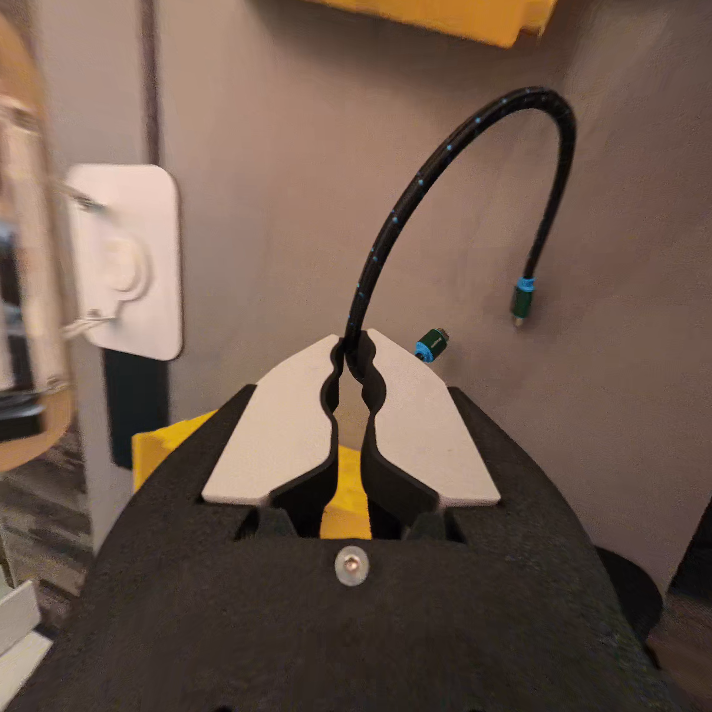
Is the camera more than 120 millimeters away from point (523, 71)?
yes

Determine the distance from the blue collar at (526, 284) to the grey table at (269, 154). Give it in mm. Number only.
273

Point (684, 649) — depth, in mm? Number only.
1008

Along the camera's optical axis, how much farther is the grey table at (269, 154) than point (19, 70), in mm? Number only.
93

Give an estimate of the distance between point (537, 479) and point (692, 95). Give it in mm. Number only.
319

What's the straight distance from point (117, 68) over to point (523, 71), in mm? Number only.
415

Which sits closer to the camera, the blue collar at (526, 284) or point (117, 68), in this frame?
blue collar at (526, 284)

